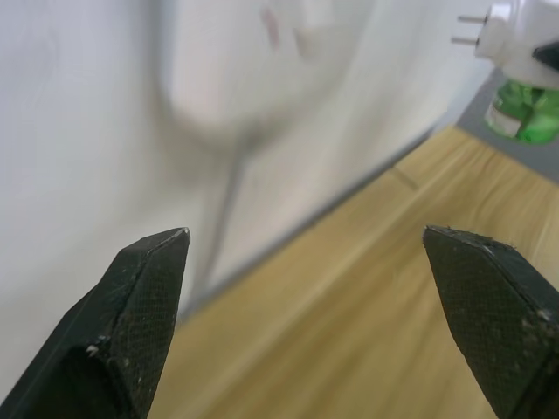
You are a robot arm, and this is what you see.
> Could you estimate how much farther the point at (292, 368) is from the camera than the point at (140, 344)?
18.0 centimetres
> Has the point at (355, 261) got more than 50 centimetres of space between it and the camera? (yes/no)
no
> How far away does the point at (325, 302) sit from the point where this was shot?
28.9 centimetres
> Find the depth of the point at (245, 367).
24.2 centimetres
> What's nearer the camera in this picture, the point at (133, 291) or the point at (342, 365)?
the point at (133, 291)
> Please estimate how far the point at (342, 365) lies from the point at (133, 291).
22.8 centimetres
